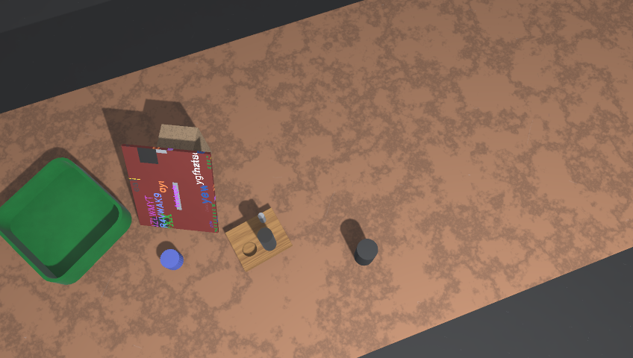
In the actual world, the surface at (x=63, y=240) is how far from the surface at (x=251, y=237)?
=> 29 cm
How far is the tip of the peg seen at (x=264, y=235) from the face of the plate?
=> 6 cm
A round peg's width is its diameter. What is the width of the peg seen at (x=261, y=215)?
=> 1 cm
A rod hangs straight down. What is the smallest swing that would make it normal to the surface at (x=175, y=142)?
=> 0°
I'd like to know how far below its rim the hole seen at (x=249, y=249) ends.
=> 1 cm
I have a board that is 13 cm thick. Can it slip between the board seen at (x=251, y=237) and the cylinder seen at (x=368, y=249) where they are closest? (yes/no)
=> no
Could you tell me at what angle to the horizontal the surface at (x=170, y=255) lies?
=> 0°
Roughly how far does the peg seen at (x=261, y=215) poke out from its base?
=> 3 cm
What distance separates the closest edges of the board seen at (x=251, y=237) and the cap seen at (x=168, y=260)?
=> 7 cm
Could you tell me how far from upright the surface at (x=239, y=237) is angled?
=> 90°
